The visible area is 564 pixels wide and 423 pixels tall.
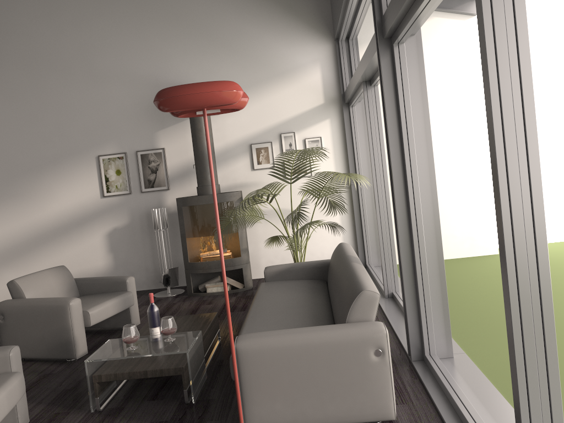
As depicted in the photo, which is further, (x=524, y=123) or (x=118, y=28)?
(x=118, y=28)

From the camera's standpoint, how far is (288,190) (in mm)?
6624

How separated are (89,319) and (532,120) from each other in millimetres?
3845

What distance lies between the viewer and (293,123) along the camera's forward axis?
259 inches

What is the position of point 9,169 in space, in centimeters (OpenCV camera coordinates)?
(-379, -32, 680)

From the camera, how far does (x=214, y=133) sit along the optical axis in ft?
21.8

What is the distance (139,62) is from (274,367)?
5223 mm

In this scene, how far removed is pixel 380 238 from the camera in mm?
4938

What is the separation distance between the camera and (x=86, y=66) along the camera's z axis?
263 inches

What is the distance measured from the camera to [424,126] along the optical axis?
129 inches

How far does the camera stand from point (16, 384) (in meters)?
2.80

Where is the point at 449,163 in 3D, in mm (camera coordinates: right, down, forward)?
(2228, -391, 6505)

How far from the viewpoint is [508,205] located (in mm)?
1704

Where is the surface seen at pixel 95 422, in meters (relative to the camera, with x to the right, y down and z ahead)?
(-1.16, 1.43, 3.03)

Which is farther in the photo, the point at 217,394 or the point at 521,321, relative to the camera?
the point at 217,394

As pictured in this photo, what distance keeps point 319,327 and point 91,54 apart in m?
5.54

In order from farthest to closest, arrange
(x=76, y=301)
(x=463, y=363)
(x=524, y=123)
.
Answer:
(x=76, y=301), (x=463, y=363), (x=524, y=123)

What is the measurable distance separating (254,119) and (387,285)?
2919 mm

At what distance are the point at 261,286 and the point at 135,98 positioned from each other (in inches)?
143

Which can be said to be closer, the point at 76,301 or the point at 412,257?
the point at 412,257

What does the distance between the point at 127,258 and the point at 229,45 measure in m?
3.24

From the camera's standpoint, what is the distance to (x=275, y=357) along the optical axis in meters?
2.60

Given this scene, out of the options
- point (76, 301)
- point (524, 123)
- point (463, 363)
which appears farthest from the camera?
point (76, 301)
